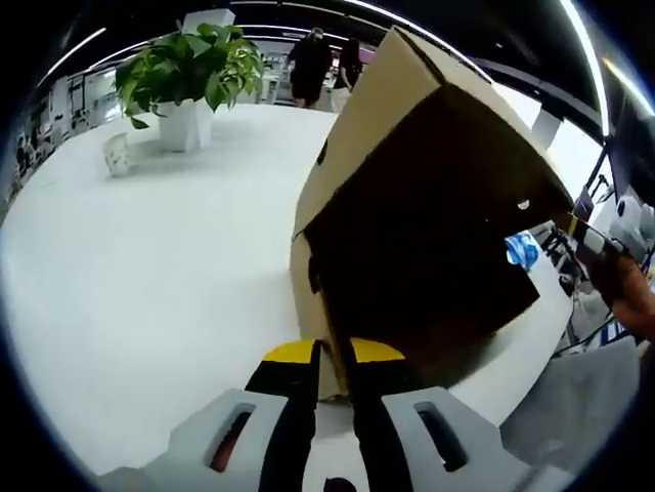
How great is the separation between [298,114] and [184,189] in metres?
0.661

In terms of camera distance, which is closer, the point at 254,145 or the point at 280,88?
the point at 254,145

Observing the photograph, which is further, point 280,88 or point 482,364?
point 280,88

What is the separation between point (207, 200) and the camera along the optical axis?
0.284 m

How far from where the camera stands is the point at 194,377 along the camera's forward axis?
0.427 feet

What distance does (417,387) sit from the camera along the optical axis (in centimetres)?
6.1

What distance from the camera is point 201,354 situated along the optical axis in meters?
0.147

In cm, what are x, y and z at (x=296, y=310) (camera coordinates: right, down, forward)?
(-3.9, 6.5, 20.5)

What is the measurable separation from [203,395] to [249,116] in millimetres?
799

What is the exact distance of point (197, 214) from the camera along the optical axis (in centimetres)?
25.9

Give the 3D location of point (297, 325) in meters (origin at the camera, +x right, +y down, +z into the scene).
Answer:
(-0.037, 0.078, 0.196)

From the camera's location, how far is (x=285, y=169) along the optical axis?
397mm

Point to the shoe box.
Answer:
[430,205]

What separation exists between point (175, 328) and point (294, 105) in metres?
3.049

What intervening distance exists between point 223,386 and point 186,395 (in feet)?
0.124

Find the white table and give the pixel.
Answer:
(144, 267)

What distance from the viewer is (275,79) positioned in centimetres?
221.8

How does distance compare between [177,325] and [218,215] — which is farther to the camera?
[218,215]

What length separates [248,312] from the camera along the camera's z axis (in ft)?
0.629
